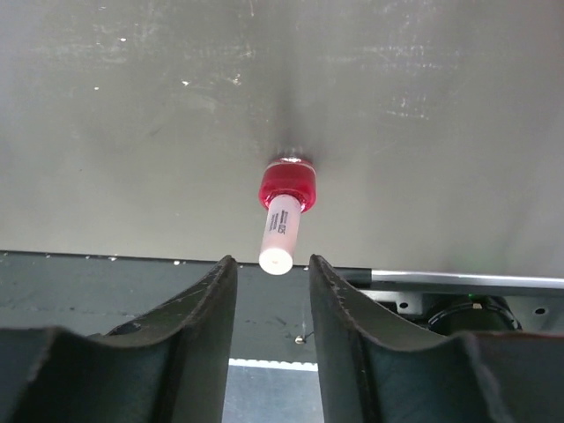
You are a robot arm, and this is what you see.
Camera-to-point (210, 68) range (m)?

0.19

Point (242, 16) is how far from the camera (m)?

0.18

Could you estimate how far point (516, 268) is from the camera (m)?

0.25

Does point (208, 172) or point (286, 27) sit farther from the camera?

point (208, 172)

